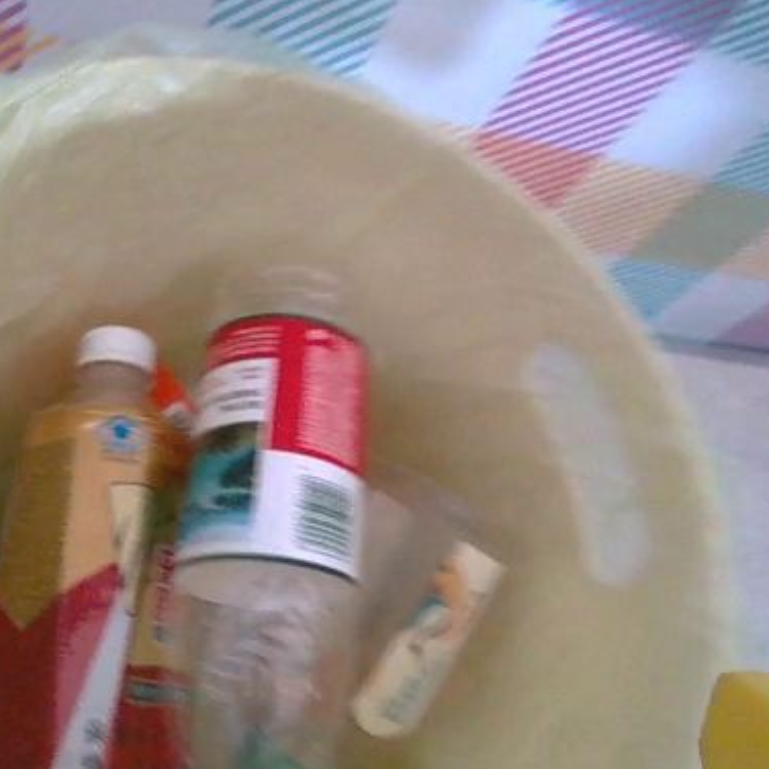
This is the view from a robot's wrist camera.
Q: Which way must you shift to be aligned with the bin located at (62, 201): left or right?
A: Left, I think.
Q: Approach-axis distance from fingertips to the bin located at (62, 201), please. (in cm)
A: Something like 19.5 cm.
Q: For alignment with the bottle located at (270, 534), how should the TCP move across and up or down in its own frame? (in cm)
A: Move the gripper 0.7 cm left and 6.9 cm down.
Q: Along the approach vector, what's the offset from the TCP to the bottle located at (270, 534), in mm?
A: The bottle located at (270, 534) is 137 mm ahead.
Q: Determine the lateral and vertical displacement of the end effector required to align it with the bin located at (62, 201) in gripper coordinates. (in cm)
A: In gripper coordinates, pointing the fingers straight at the bin located at (62, 201) calls for a shift of 7.5 cm left and 2.1 cm up.
